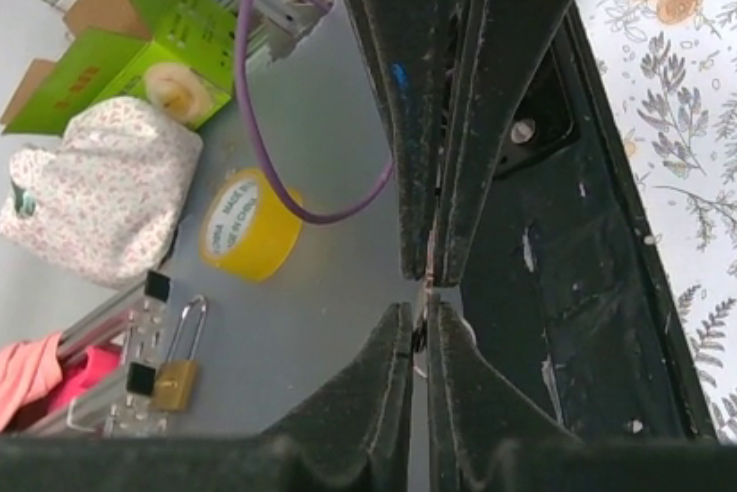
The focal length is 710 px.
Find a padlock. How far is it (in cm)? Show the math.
Position in the image: (174, 381)
Opposite edges: (167, 410), (198, 296)
Size in the image = √((198 − 167)² + (410 − 296)²) = 118 px
Physical size ≈ 11.6 cm
Distance = focal length × physical size / size in the image = 710 × 11.6 / 118 = 69.8 cm
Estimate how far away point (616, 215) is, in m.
0.411
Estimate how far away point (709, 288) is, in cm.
35.1
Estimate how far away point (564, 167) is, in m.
0.453
